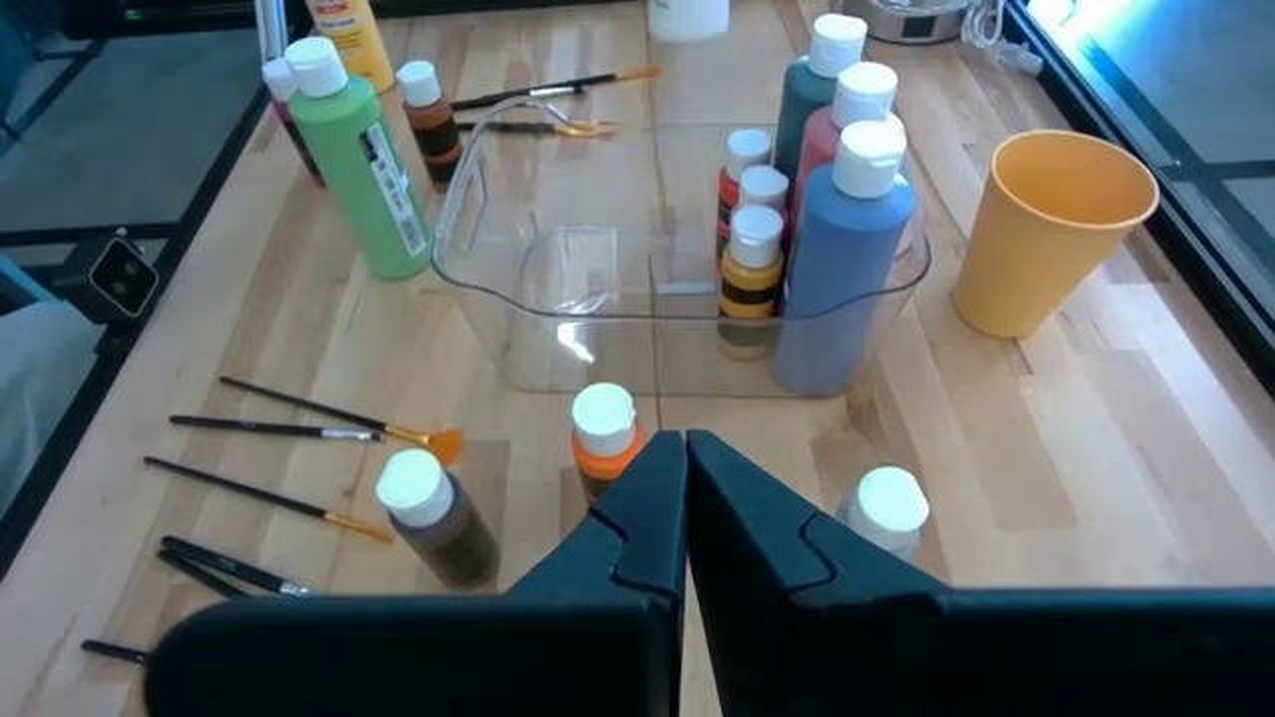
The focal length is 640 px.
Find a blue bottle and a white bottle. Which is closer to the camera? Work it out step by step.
Blue bottle: at (861, 198), depth ≈ 27.9 cm
White bottle: at (883, 510), depth ≈ 24.4 cm
Compare the depths: 24.4 < 27.9
Answer: white bottle
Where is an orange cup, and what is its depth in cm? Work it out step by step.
Location: (1072, 190)
Endpoints: (989, 178), (1087, 275)
Apparent span = √((1087 − 989)² + (275 − 178)²) = 138 px
Real span ≈ 7.8 cm
Distance from the camera = focal length × real span ÷ apparent span = 640 × 7.8 ÷ 138 = 36.2 cm
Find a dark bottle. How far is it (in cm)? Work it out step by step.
Location: (435, 518)
Endpoints: (409, 543), (468, 496)
Apparent span = √((468 − 409)² + (543 − 496)²) = 75 px
Real span ≈ 3.1 cm
Distance from the camera = focal length × real span ÷ apparent span = 640 × 3.1 ÷ 75 = 26.5 cm
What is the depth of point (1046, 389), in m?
0.386
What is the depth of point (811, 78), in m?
0.333
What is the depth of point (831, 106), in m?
0.321
